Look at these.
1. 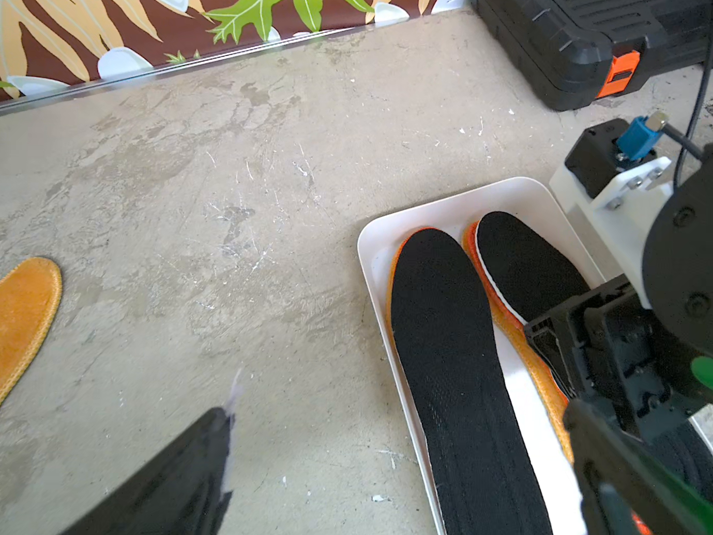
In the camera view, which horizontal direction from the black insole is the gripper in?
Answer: left
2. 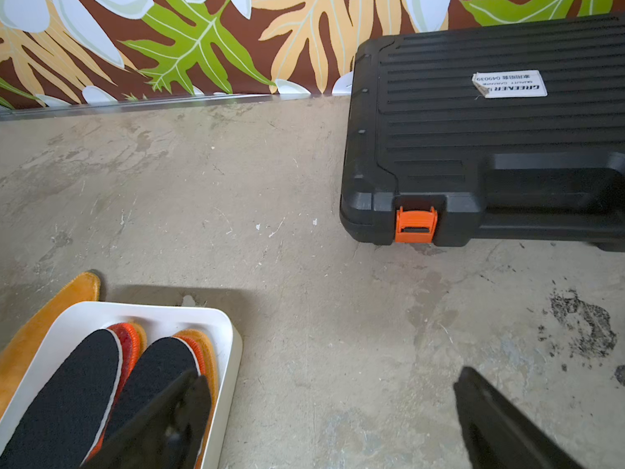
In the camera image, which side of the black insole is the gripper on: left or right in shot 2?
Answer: right
